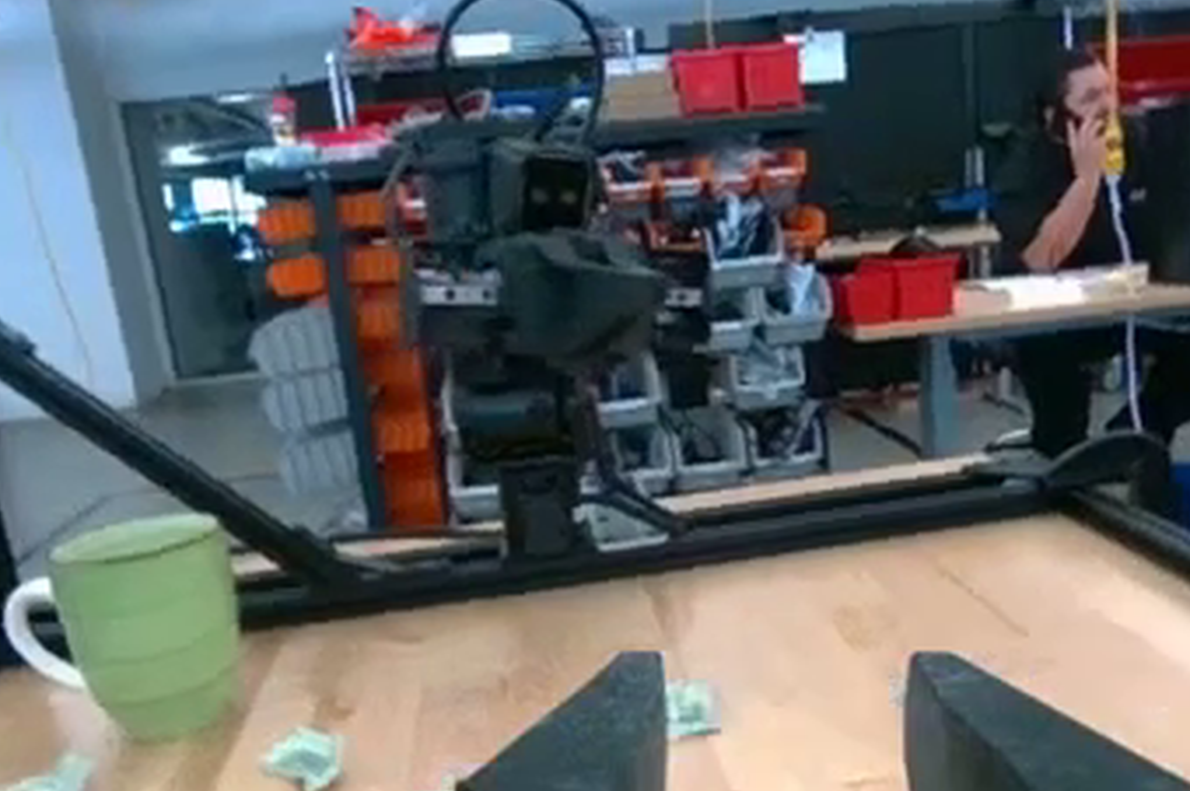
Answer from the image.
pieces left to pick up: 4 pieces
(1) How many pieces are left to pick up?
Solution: There are 4 pieces left to pick up.
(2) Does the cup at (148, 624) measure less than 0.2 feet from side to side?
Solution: Nope.
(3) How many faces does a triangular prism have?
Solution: A triangular prism has five faces.
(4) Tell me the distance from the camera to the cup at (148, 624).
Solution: 1.9 feet.
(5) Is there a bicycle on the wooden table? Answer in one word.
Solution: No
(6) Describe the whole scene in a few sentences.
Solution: A wooden table in a workshop holds a mug and a few small crumpled pieces of something pale green, with two dark gripper fingers reaching in from the bottom. Behind the table are black frame bars, some dark equipment and racks of orange, grey and red bins. On the right, someone in dark clothes is holding a hand up to their ear near another workbench.
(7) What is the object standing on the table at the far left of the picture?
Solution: It is a green mug with a white handle.
